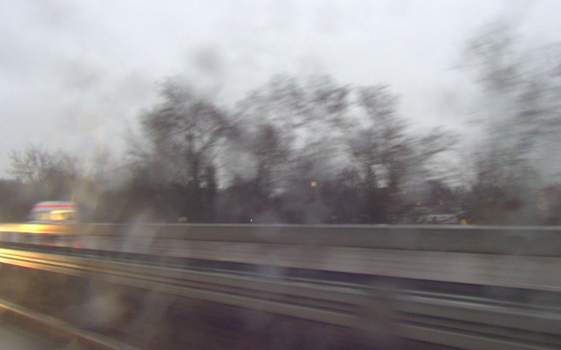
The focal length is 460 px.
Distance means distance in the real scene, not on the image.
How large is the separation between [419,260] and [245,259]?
36.1ft

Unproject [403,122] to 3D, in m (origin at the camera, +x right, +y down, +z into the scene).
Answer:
(6.88, -2.84, 25.95)

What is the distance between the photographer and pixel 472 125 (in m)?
20.1

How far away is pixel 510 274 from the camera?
120 inches

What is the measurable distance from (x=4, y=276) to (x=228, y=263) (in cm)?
536

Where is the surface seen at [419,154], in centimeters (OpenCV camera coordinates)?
(652, -93, 2161)

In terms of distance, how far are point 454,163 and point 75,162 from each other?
37.0m

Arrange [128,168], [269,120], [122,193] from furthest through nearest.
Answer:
[122,193], [128,168], [269,120]

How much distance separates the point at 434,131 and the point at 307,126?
8.68m

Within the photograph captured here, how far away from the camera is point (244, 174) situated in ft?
106

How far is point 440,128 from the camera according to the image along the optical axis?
30.8 m

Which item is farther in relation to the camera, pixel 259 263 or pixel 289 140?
pixel 289 140

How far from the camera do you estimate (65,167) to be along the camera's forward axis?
48.7 m

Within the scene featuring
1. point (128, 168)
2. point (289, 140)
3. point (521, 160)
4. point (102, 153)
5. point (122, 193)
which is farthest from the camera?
point (102, 153)

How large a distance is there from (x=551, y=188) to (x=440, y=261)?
792 inches

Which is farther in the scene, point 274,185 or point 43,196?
point 43,196

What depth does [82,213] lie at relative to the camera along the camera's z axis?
2913 centimetres

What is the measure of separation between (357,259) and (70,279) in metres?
7.93

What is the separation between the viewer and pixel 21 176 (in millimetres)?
57571

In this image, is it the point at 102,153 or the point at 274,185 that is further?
the point at 102,153

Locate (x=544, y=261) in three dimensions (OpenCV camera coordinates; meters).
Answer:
(1.72, 0.55, 2.93)

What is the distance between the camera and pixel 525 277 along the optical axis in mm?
3187

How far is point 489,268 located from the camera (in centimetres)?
318
